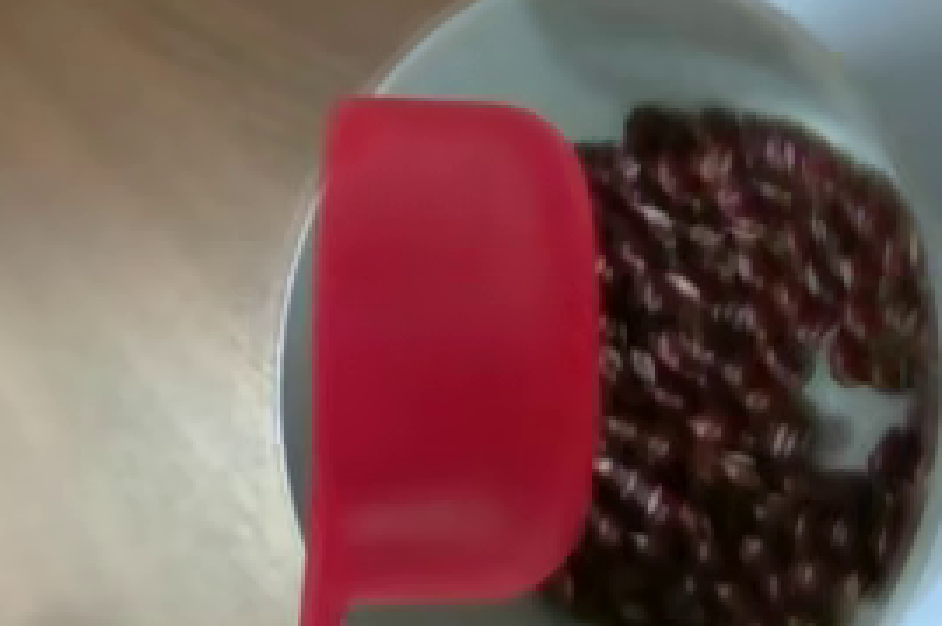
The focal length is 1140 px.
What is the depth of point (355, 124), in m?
0.110
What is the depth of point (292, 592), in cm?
34.2
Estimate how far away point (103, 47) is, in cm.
44.4
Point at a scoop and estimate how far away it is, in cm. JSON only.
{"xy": [453, 323], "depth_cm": 9.9}
